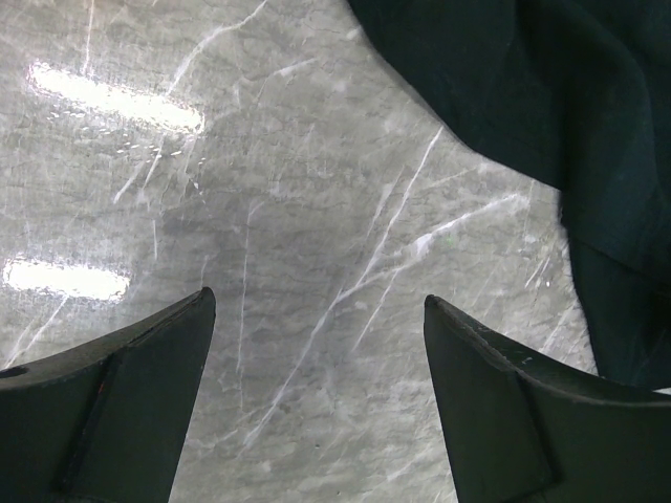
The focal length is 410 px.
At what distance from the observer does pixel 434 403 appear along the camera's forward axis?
0.297 metres

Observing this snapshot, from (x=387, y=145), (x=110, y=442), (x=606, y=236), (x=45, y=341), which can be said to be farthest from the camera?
(x=606, y=236)

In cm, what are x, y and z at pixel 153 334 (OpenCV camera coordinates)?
(-4.5, 2.0, 10.1)

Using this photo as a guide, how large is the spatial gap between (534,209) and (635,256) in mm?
118

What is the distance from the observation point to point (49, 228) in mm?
192

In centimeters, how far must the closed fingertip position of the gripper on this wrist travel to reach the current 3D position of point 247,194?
9.6

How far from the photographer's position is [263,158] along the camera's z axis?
8.68 inches

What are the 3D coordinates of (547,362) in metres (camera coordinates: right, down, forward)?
(0.046, 0.023, 0.087)

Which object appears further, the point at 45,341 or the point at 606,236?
the point at 606,236

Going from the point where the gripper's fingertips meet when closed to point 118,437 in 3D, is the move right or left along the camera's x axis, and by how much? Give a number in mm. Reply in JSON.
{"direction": "left", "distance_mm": 39}

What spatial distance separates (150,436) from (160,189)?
0.138 meters

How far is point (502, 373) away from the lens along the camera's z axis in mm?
80

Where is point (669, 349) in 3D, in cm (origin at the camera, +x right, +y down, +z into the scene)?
(30.4, 8.6, 36.8)

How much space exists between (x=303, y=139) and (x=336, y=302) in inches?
3.85

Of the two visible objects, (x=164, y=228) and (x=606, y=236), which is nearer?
(x=164, y=228)

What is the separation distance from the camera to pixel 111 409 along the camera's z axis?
0.082 m

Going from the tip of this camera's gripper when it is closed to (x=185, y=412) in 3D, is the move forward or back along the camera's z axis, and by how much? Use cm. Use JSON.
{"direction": "back", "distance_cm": 2.7}

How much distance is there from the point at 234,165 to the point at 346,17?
0.332 feet

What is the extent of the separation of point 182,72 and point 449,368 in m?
0.181

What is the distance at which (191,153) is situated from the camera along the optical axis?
0.680 ft

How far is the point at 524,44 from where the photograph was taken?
0.860ft

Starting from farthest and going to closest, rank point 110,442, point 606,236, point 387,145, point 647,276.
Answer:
point 647,276 > point 606,236 > point 387,145 > point 110,442

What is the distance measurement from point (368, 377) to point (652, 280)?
0.269 m

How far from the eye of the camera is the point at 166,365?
0.108m

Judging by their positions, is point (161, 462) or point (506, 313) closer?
point (161, 462)

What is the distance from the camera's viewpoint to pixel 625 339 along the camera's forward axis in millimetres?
351

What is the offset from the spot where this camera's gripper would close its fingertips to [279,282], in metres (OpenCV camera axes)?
(-0.026, -0.001, 0.088)
